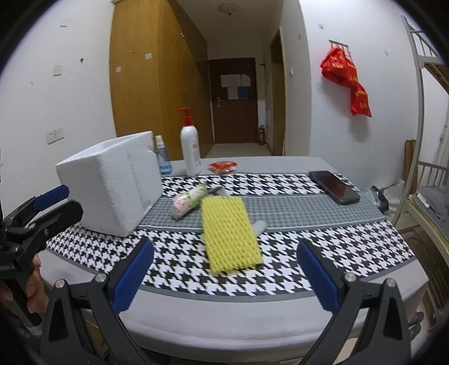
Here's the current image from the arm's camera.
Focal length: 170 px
### Locate the yellow sponge in 3D relative to the camera. Output x, y, z in inches, where the axes are x right, y down, z forward.
(0.3, 2.3, 9.1)

